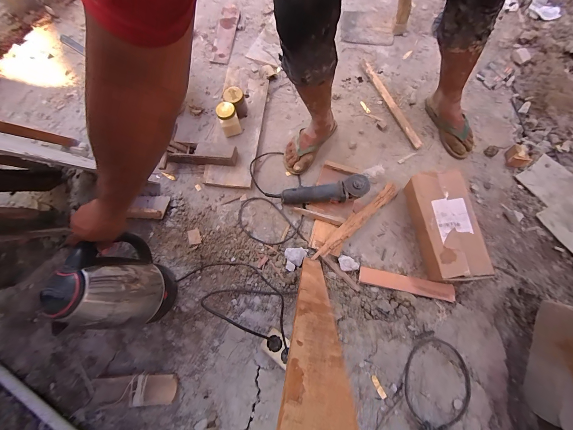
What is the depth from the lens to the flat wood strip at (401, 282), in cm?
78.8
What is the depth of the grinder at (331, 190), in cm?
80.7
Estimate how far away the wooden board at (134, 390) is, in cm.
59.0
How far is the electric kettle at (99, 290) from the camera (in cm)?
55.1
